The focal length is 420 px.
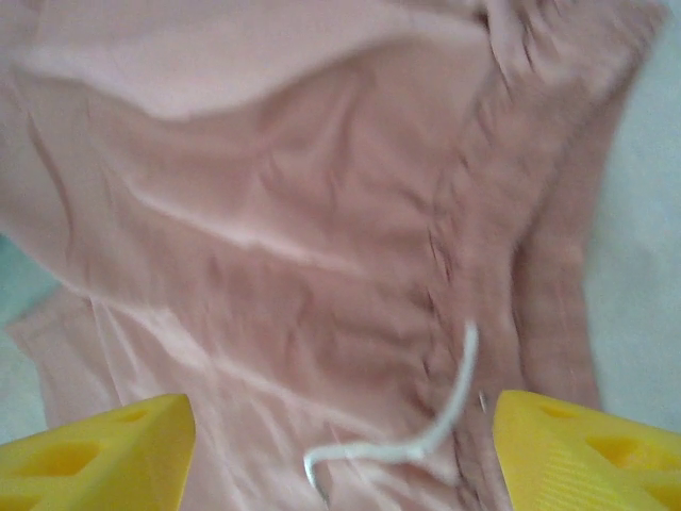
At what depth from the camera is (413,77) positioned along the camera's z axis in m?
0.207

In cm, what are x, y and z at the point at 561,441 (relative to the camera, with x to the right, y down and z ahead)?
(3.6, 3.0, 6.7)

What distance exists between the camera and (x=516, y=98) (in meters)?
0.186

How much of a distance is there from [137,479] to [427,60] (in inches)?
7.97

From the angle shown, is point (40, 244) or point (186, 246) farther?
point (40, 244)

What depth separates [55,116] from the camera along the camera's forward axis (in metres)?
0.362

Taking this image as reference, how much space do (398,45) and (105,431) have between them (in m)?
0.204

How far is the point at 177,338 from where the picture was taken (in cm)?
33.2

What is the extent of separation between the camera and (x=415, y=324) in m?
0.229

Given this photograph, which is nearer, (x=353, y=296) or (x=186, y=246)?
(x=353, y=296)

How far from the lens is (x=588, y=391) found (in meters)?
0.192

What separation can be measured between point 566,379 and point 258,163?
8.16 inches

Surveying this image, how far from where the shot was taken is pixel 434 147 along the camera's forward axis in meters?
0.208

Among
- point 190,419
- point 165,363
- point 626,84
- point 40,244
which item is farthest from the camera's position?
point 40,244

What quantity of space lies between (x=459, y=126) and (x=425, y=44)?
1.69 inches

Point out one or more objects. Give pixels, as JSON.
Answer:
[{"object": "cloth", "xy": [298, 213]}, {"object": "drawstring", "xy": [442, 429]}]

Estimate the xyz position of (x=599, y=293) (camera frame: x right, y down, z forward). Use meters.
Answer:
(0.117, 0.016, 0.184)

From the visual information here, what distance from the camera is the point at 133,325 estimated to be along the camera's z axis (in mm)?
359
